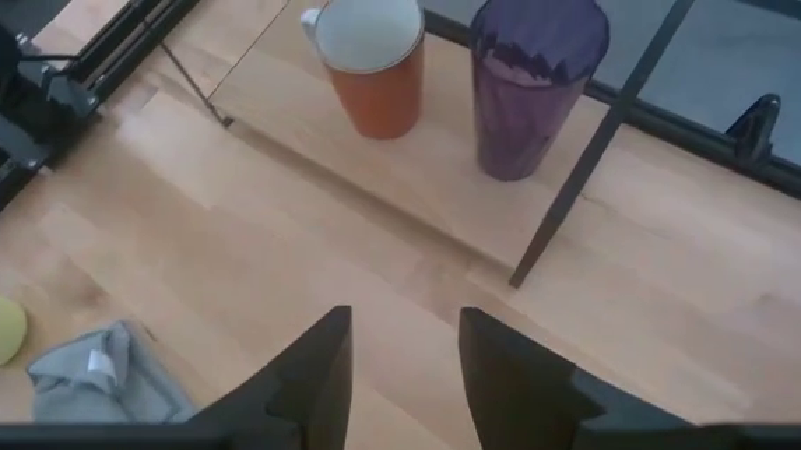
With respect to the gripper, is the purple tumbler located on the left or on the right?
Right.

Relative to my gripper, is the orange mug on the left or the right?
Left.

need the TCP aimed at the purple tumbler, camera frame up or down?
Up.

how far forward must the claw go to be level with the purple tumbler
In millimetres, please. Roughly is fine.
~254 mm.

